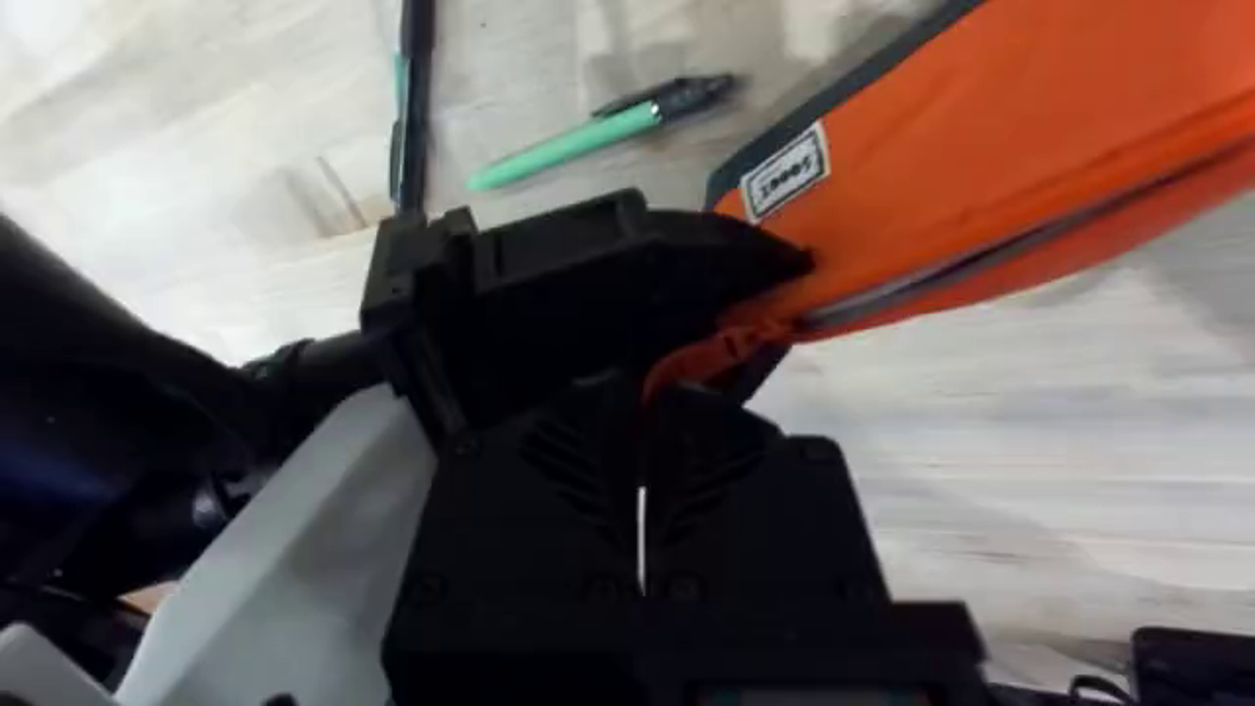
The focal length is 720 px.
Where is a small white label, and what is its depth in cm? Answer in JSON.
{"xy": [787, 177], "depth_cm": 23.9}
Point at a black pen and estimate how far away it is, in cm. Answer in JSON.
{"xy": [410, 99], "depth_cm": 33.7}
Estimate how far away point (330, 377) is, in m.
0.187
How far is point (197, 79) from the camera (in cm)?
39.4
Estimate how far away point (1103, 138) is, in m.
0.158
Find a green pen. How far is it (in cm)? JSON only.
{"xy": [579, 136], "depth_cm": 30.9}
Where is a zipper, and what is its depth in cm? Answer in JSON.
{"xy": [699, 357], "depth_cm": 20.6}
